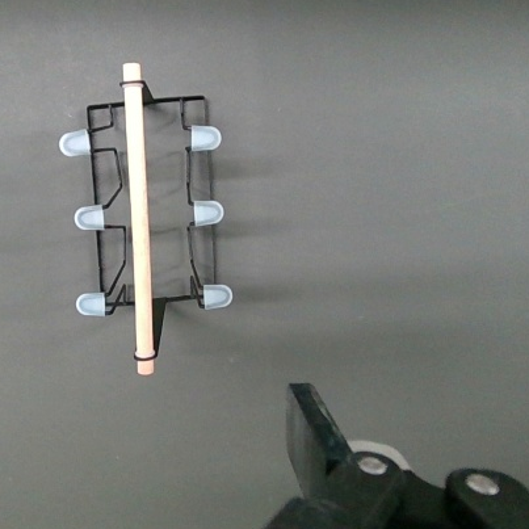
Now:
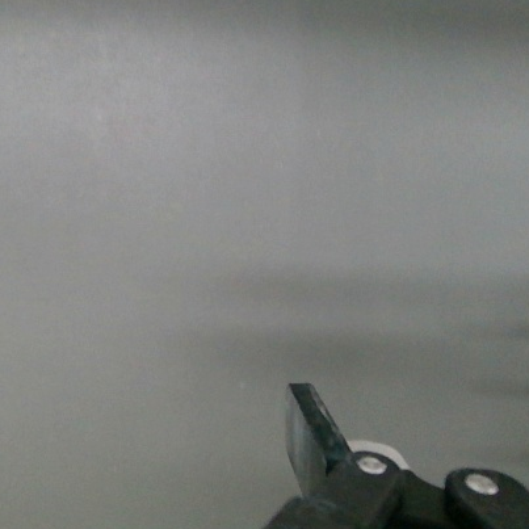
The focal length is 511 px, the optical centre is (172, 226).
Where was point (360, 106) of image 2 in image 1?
[315, 82]
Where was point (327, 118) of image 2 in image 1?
[286, 96]
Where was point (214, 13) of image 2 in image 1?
[170, 6]
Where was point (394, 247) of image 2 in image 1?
[360, 212]
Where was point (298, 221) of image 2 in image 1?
[269, 196]
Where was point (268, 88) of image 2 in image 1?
[228, 72]
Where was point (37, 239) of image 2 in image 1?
[18, 239]
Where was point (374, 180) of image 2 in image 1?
[336, 150]
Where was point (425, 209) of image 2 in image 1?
[385, 173]
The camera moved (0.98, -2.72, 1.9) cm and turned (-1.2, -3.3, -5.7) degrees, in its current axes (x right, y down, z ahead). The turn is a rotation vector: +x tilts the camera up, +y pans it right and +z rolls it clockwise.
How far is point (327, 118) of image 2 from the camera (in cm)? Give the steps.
Same point in image 1: (286, 96)
Lens distortion: small
Corrected for the turn = (286, 96) rotated by (1.2, 3.3, 5.7) degrees = (331, 96)
Disparity in y = 96 - 118 = -22 px
Pixels from centre = 96 - 226 = -130 px
Depth = (focal length × move down - pixels from centre × move ahead) / disparity = (511 × (-2.72) - (-130) × 1.9) / (-22) = (-1389.92 - (-247)) / (-22) = -1142.92 / (-22) = 52.0 cm
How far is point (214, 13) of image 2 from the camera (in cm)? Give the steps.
Same point in image 1: (170, 6)
Lens distortion: small
Corrected for the turn = (170, 6) rotated by (1.2, 3.3, 5.7) degrees = (222, -5)
Disparity in y = -5 - 13 = -18 px
Pixels from centre = -5 - 226 = -231 px
Depth = (focal length × move down - pixels from centre × move ahead) / disparity = (511 × (-2.72) - (-231) × 1.9) / (-18) = (-1389.92 - (-438.9)) / (-18) = -951.02 / (-18) = 52.8 cm
